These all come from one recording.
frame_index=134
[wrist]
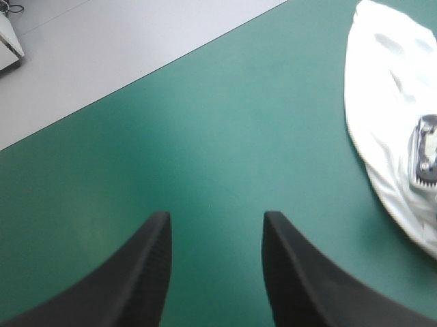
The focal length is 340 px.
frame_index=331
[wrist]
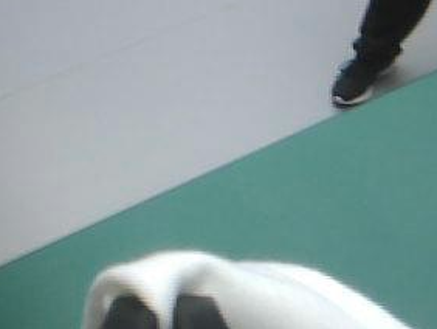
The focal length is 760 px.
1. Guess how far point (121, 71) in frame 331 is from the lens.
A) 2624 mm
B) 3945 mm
A
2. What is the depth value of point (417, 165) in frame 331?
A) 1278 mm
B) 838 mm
B
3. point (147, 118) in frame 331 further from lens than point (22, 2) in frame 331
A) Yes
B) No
B
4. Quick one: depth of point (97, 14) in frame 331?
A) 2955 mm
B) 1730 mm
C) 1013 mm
A
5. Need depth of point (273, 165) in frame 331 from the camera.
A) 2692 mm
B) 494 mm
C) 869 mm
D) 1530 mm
C
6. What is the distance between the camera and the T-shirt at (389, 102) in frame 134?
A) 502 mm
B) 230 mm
A
